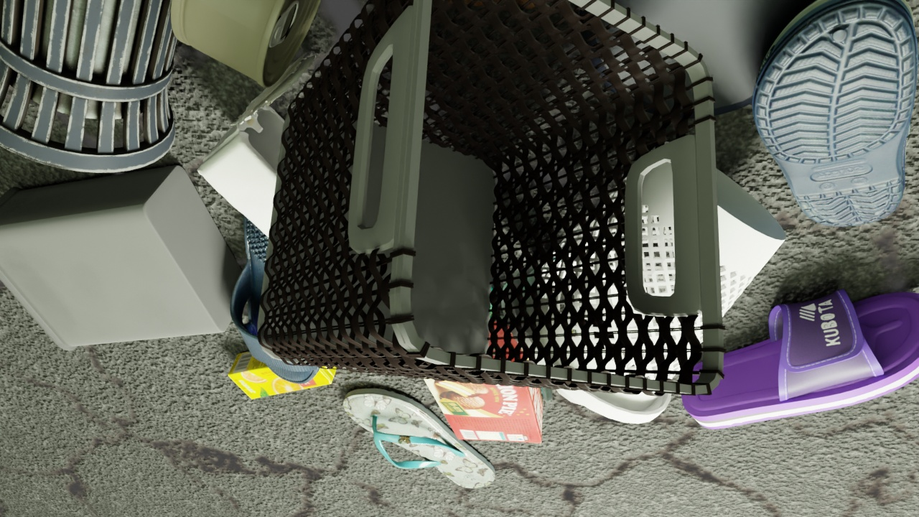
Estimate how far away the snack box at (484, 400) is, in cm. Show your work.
Edge pixels: (424, 380), (541, 442)
True span across the view ≈ 15.6 cm
Apparent span = √((541 − 424)² + (442 − 380)²) = 132 px
Focal length ≈ 660 px
Depth = focal length × true span ÷ apparent span = 660 × 15.6 ÷ 132 = 78.0 cm
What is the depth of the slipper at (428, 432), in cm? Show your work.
Edge pixels: (355, 389), (473, 488)
True span across the view ≈ 22.1 cm
Apparent span = √((473 − 355)² + (488 − 389)²) = 154 px
Depth = focal length × true span ÷ apparent span = 660 × 22.1 ÷ 154 = 94.7 cm
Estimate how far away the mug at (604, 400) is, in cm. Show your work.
Edge pixels: (632, 307), (631, 417)
True span across the view ≈ 12.8 cm
Apparent span = √((632 − 631)² + (417 − 307)²) = 110 px
Depth = focal length × true span ÷ apparent span = 660 × 12.8 ÷ 110 = 76.8 cm
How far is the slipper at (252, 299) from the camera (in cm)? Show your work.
Edge pixels: (245, 218), (309, 381)
True span across the view ≈ 19.8 cm
Apparent span = √((309 − 245)² + (381 − 218)²) = 175 px
Depth = focal length × true span ÷ apparent span = 660 × 19.8 ÷ 175 = 74.7 cm
